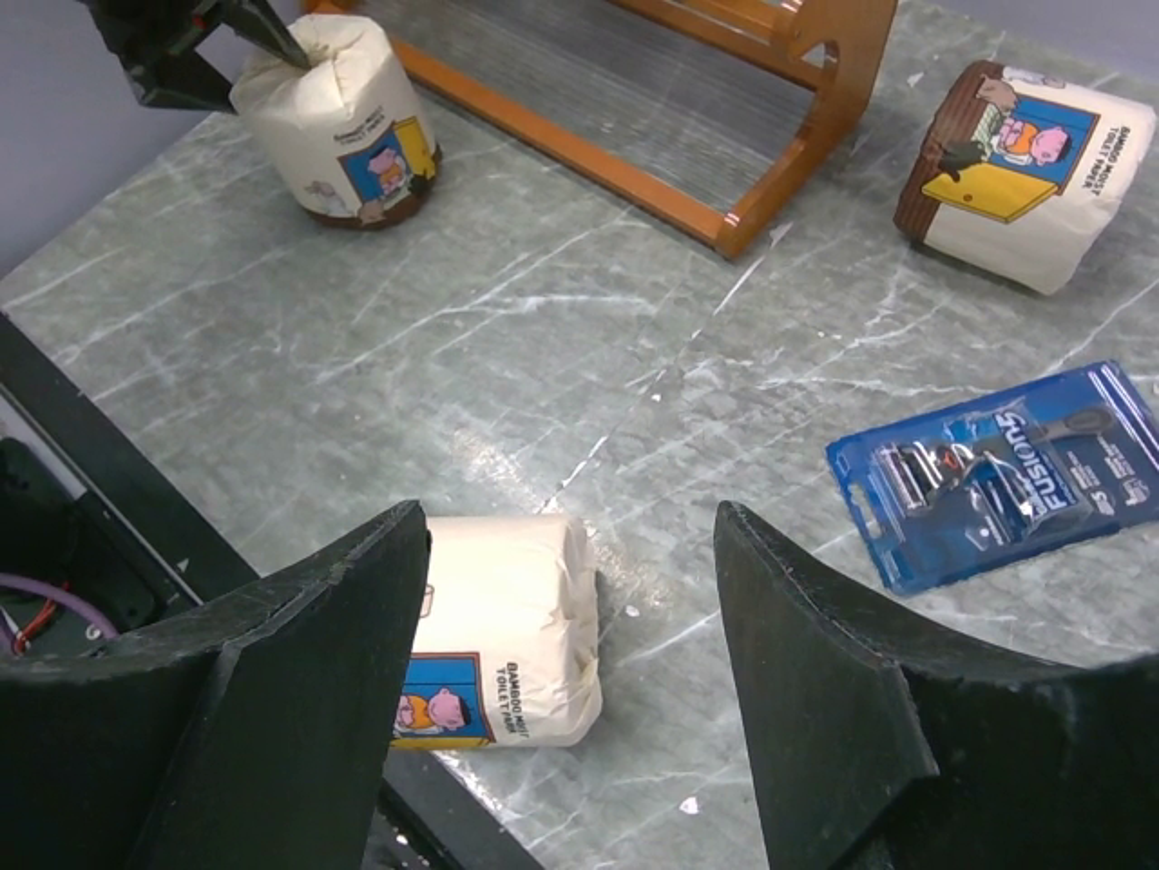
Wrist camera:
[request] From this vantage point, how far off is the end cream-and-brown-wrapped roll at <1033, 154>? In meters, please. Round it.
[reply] 0.41
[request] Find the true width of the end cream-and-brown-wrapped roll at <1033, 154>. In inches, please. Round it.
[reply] 4
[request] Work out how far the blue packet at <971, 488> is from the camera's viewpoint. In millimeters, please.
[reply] 420
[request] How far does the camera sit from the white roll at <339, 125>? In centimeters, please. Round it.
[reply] 48
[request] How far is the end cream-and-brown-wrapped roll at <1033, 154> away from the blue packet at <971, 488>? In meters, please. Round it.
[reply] 0.20
